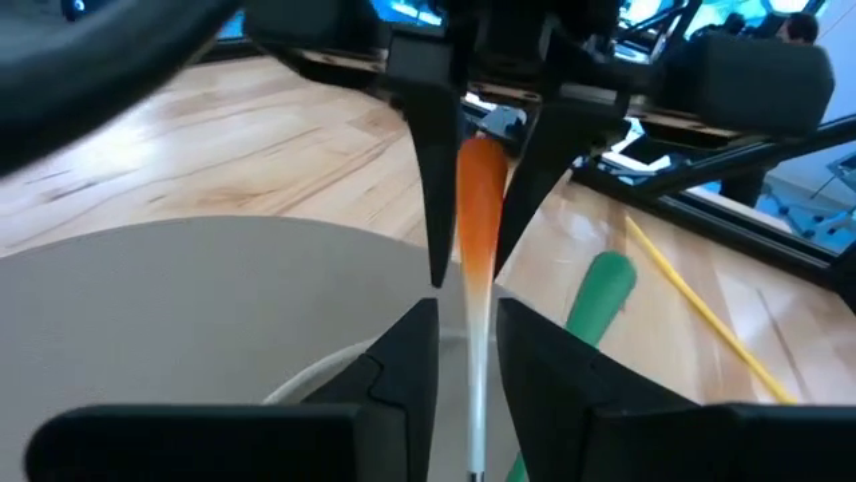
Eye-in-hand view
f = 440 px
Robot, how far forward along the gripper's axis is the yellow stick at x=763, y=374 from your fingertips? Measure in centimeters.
Approximately 15.8 cm

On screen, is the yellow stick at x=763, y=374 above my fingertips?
No

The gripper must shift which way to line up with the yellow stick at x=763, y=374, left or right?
Right

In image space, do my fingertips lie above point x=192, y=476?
Yes

